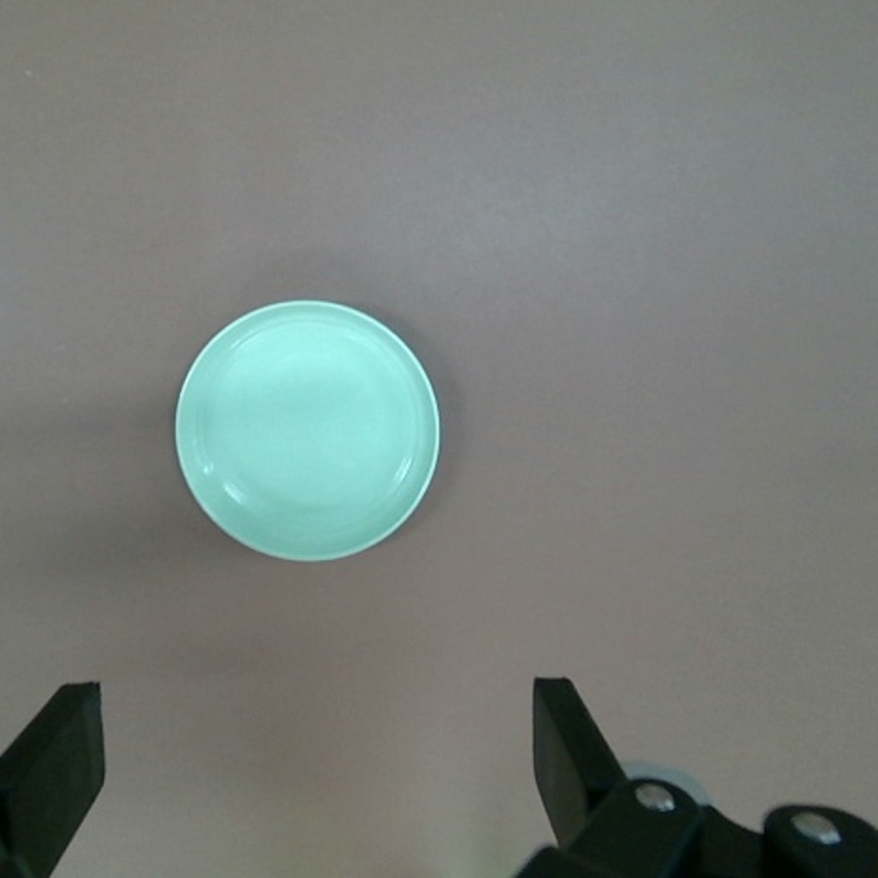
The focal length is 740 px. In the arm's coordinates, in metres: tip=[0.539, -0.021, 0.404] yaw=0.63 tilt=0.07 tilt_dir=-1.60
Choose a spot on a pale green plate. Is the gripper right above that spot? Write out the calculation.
Pale green plate: pixel (307, 430)
Going straight down, the gripper lands at: (369, 414)
Offset right in the picture ≈ -0.048 m
Offset up in the picture ≈ -0.013 m
Picture right, in the arm's axes = (cos(yaw), sin(yaw)) = (cos(0.63), sin(0.63)) = (0.808, 0.589)
Picture up, in the arm's axes = (-sin(yaw), cos(yaw)) = (-0.589, 0.808)
Move = offset right * picture right + offset up * picture up = -0.048 * (0.808, 0.589) + (-0.013) * (-0.589, 0.808) = (-0.031, -0.039) m
Goal = tip + move = (0.539, -0.021) + (-0.031, -0.039) = (0.508, -0.060) m
Length of the move = sqrt((-0.031)^2 + (-0.039)^2) = 0.050 m
Lined up (within 0.02 m)? 0.050 >= 0.02, so no
